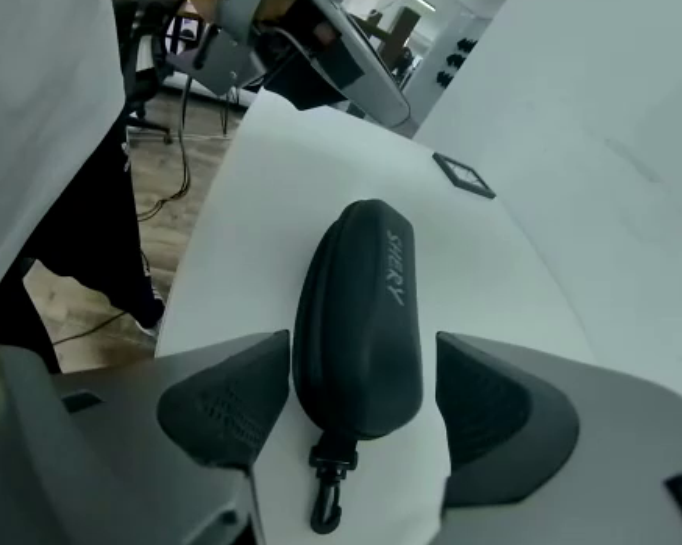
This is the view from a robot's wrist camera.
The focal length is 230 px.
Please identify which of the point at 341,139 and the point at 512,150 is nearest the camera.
The point at 341,139
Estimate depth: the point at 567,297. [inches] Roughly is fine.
Around 14 inches
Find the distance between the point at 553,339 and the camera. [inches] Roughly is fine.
Around 11 inches
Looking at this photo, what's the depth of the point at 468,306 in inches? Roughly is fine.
Around 10 inches
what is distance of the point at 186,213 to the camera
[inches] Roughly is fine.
Around 38 inches
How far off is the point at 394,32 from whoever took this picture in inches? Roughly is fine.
Around 46 inches
